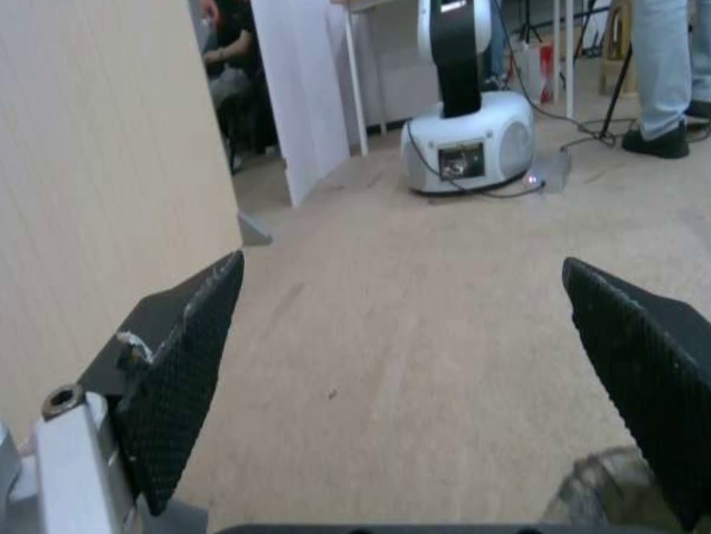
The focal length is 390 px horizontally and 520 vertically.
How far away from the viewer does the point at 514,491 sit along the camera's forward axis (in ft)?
1.727

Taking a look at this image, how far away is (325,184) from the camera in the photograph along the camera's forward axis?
6.431 ft

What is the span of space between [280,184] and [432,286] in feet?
4.496

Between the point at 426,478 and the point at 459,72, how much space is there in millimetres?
1133

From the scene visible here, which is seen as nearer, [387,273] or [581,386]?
[581,386]

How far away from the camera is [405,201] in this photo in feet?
4.971

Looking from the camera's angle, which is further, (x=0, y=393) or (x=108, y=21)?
(x=108, y=21)

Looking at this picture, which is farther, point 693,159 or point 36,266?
point 693,159

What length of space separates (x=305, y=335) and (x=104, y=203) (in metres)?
0.588

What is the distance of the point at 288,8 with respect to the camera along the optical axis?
1745 mm

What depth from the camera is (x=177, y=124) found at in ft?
4.028

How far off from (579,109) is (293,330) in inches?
72.21

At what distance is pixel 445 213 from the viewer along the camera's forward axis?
1.342 metres

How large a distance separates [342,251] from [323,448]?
26.67 inches

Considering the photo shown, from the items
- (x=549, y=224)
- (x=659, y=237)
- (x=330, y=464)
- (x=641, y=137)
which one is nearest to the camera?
(x=330, y=464)

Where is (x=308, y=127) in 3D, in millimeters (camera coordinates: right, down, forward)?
(-228, -518, 1925)

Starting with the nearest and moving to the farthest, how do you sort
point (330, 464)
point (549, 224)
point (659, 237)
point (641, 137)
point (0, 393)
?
point (330, 464), point (0, 393), point (659, 237), point (549, 224), point (641, 137)

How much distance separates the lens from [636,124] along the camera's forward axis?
1413 mm

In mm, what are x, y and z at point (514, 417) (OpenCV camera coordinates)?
(260, 184, 625)

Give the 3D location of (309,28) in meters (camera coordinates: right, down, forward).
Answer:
(-0.224, -0.881, 1.915)

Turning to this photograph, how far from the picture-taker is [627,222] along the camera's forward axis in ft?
3.383

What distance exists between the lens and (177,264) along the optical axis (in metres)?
1.222

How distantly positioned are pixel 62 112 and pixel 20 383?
468 millimetres
